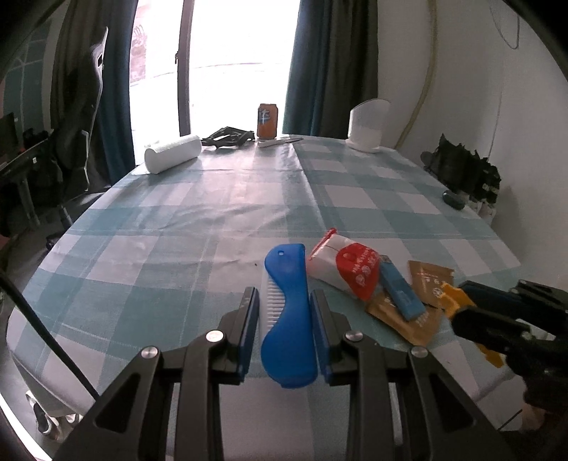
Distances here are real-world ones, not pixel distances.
<question>dist the spot at pixel [389, 246] to the spot at pixel [228, 81]?</question>
<answer>64.8 inches</answer>
<question>Depth comparison between the spot at pixel [228, 81] and the spot at pixel [389, 246]: which is farther?</question>
<answer>the spot at pixel [228, 81]</answer>
<question>Tell me how far into the scene the spot at pixel [365, 91] sits, measured from the camera.</question>
<answer>43.4 inches</answer>
<question>Distance, the spot at pixel [267, 95] to the spot at pixel [365, 91]?</question>
<answer>27.2 inches</answer>
<question>How much larger is the depth of the spot at pixel [203, 270] than that of the spot at pixel [145, 355]?</question>
<answer>5.0 inches</answer>
<question>What's the camera depth reading for the spot at pixel [267, 95]?</question>
<answer>52.5 inches</answer>
